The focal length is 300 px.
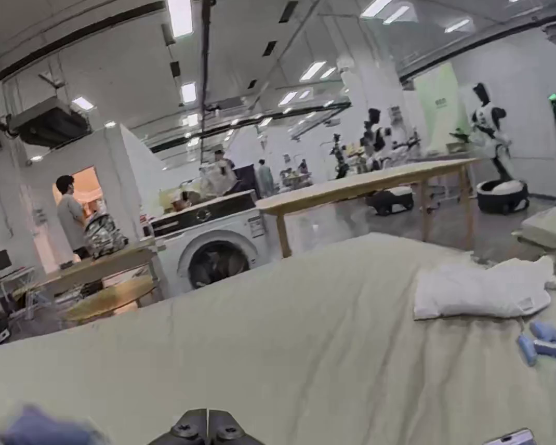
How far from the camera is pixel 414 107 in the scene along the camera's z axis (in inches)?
252.90

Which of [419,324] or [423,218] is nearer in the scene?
[419,324]

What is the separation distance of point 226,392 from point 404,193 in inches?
172.60

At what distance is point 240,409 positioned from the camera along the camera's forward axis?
15.24 inches

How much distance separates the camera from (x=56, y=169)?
538.2cm

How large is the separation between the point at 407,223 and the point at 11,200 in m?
7.226

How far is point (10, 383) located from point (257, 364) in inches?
28.96

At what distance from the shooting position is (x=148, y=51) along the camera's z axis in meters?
6.741

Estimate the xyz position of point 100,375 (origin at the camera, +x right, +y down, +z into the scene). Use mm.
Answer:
(-405, 349, 529)

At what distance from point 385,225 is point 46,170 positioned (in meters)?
6.860

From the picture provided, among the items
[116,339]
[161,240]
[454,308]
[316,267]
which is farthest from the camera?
[161,240]

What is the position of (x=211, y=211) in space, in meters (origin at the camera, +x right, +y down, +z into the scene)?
(-0.349, -0.061, 1.542)

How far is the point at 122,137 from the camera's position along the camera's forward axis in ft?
19.160

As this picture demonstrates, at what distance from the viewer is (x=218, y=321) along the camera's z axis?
0.726m

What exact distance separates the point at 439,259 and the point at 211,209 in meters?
1.125

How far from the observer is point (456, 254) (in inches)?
30.30

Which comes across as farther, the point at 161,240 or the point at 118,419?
the point at 161,240

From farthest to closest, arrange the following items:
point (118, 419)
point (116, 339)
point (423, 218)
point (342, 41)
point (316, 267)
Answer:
point (342, 41)
point (423, 218)
point (316, 267)
point (116, 339)
point (118, 419)

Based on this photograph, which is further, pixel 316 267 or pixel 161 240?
pixel 161 240

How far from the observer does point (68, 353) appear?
668 mm

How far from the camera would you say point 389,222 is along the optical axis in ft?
13.048

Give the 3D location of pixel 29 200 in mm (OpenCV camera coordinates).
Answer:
(-5220, -750, 4837)

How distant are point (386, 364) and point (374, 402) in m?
0.086
